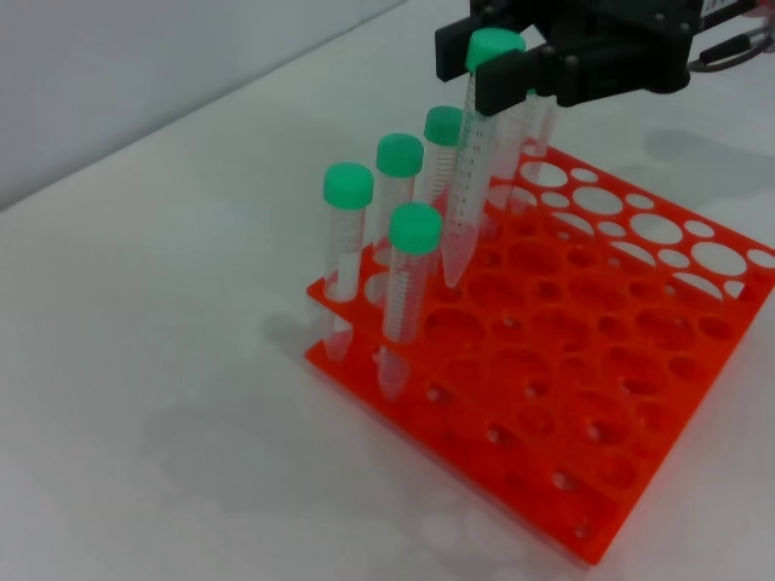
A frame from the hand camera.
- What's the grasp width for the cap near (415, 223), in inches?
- 0.8 inches
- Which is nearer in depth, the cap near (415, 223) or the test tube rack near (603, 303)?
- The cap
